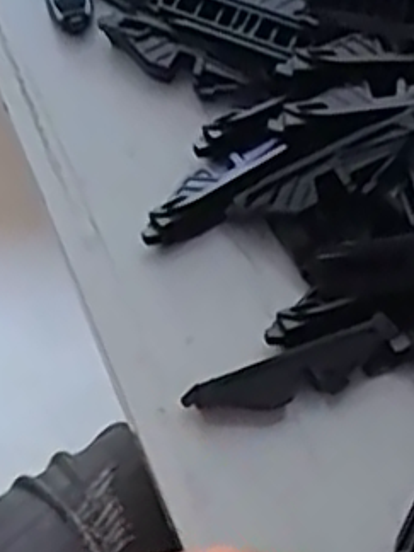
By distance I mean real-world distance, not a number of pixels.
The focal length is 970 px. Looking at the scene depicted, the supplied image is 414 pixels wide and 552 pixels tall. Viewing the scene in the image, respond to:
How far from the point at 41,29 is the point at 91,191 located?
0.089 metres

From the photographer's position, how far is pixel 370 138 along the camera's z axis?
14.44 inches

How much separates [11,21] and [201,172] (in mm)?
126

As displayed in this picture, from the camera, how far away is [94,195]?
1.349ft

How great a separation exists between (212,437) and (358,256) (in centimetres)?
8.6

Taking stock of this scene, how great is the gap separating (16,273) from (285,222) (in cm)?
66.9

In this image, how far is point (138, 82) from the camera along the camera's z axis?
443mm

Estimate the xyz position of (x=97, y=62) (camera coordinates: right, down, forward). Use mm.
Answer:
(-49, -94, 448)

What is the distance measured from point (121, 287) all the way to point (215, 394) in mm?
67

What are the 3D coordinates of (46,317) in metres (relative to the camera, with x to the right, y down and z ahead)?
(-0.169, 0.044, 1.021)

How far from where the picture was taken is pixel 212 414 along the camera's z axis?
0.362 m

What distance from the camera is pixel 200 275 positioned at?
0.403 meters

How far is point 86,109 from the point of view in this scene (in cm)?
43.7

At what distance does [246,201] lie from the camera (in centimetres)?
39.0

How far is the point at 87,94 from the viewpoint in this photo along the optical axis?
441 millimetres

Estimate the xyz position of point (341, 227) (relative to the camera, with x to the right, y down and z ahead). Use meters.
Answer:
(0.051, -0.018, 0.380)

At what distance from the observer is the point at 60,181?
411mm
